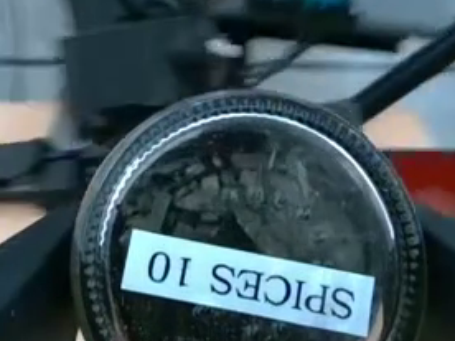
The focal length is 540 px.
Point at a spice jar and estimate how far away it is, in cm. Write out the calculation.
Pixel: (244, 259)
Endpoints: (73, 252), (421, 252)
Span in the image = 421 − 73 = 348 px
Actual span ≈ 5.4 cm
Depth = focal length × actual span / span in the image = 540 × 5.4 / 348 = 8.4 cm
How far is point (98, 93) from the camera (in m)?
0.21
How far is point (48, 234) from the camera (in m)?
0.09
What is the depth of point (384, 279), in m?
0.08
